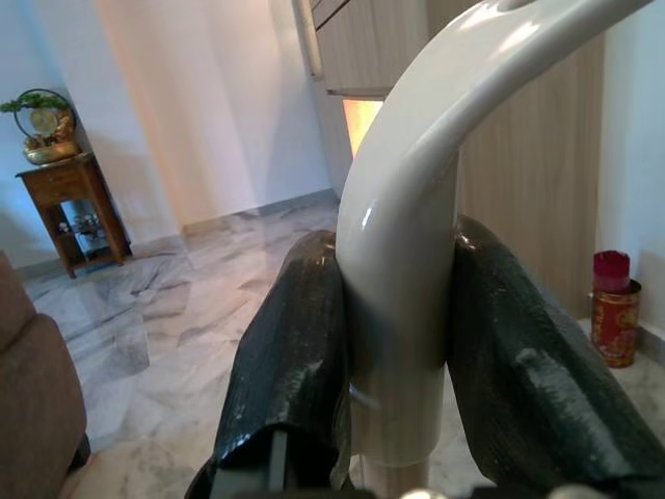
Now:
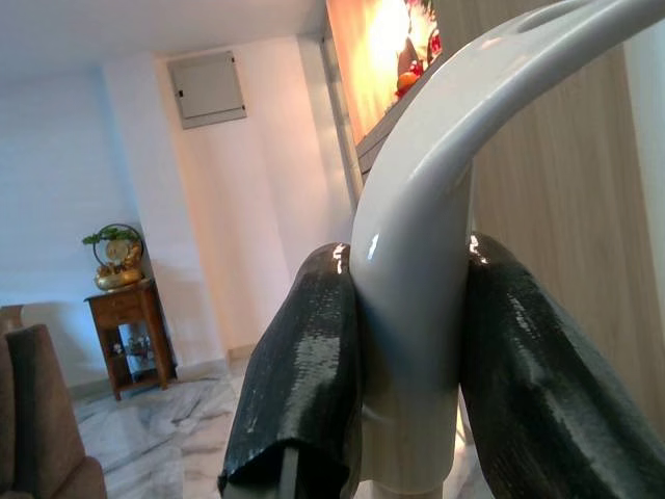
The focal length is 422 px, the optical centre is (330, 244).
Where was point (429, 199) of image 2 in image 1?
moved
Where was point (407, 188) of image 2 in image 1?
moved
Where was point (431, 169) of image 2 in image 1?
moved
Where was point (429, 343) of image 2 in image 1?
on the gripper
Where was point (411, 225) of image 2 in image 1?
moved
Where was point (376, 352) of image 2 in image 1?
on the gripper
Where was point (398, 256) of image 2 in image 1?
moved
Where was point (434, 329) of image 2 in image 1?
on the gripper
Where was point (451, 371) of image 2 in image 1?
on the gripper
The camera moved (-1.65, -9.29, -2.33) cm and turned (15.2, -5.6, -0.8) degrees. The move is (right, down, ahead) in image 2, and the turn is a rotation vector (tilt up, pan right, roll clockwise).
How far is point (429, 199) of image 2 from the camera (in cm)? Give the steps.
Match in image 1: it moved, so can't triangulate
Depth by eye ≈ 6.3 cm
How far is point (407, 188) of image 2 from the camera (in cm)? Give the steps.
Match in image 1: it moved, so can't triangulate
Depth by eye ≈ 6.4 cm
